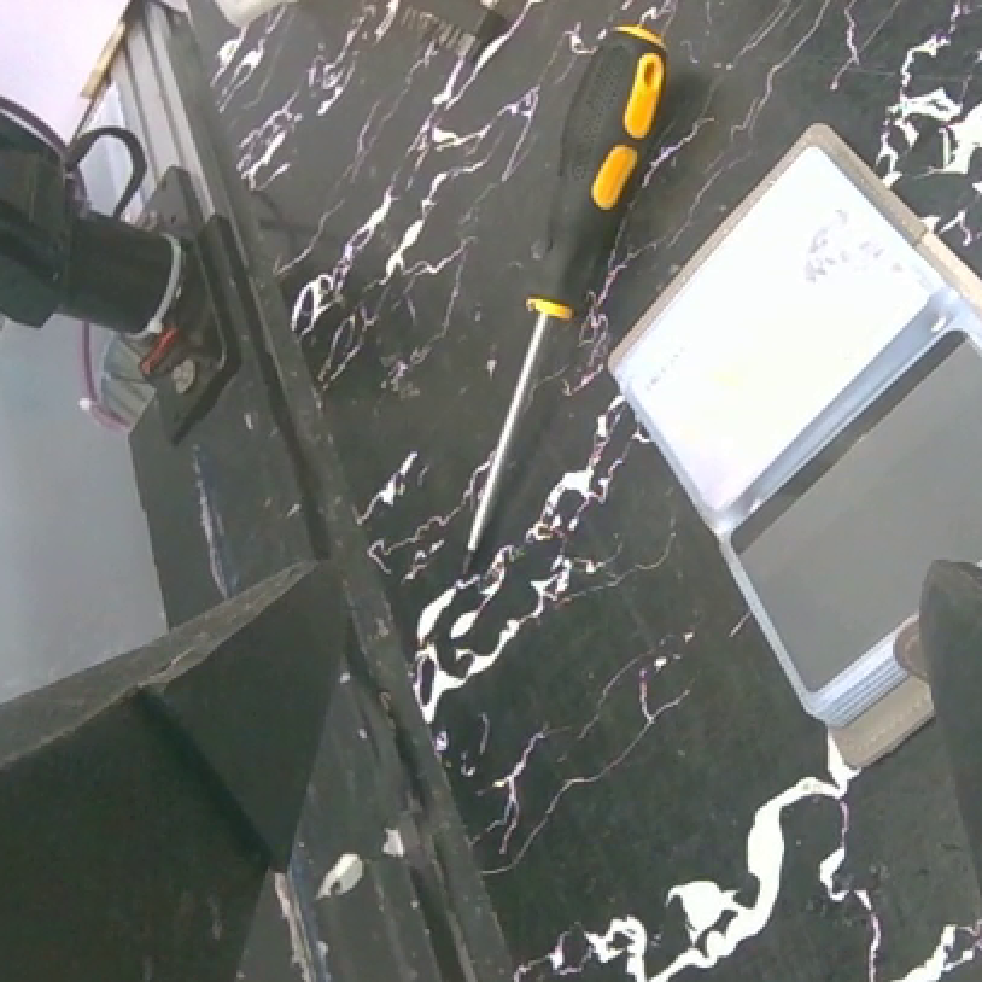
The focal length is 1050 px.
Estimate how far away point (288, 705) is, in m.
0.127
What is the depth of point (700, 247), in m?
0.331
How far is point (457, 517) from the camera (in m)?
0.400
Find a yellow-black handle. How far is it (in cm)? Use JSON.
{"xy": [616, 107], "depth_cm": 35.3}
